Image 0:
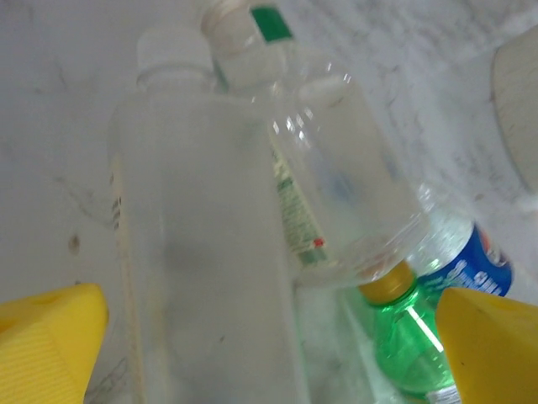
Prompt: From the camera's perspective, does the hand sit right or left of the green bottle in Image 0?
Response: Left.

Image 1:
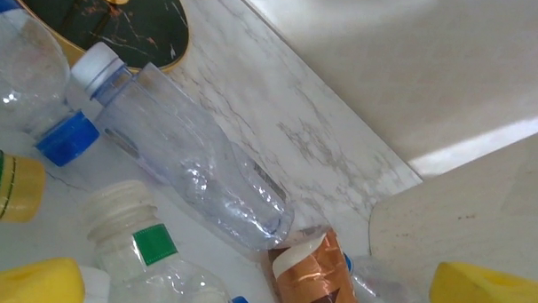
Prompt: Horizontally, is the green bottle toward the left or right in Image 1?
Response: Left.

